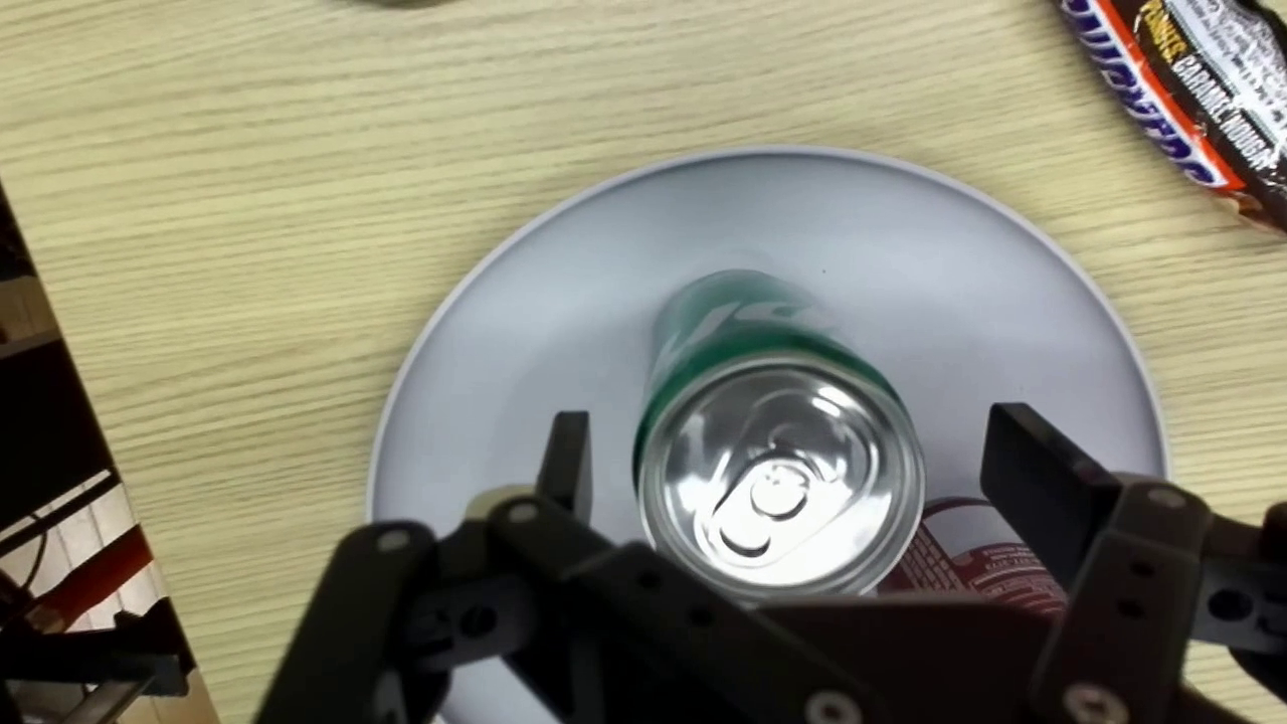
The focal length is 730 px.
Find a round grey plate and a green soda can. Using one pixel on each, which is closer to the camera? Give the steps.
Round grey plate: pixel (976, 315), depth: about 23.5 cm
Green soda can: pixel (779, 464), depth: about 13.8 cm
Depths: 13.8 < 23.5
Closer to the camera: green soda can
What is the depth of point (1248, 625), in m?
0.109
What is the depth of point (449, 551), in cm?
11.0
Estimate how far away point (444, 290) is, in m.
0.240
